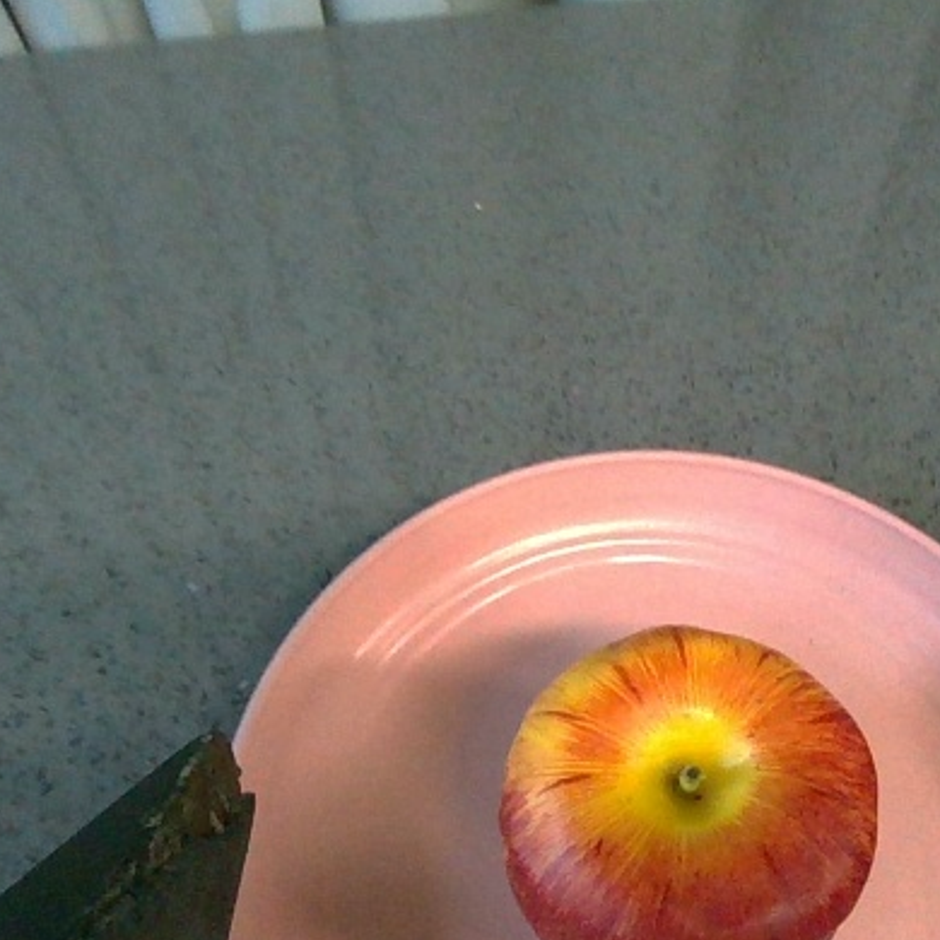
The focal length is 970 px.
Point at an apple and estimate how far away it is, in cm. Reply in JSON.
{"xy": [688, 815], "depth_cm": 16.4}
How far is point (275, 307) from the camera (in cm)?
34.1
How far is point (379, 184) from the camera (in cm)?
38.5
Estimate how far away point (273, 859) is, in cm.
20.4
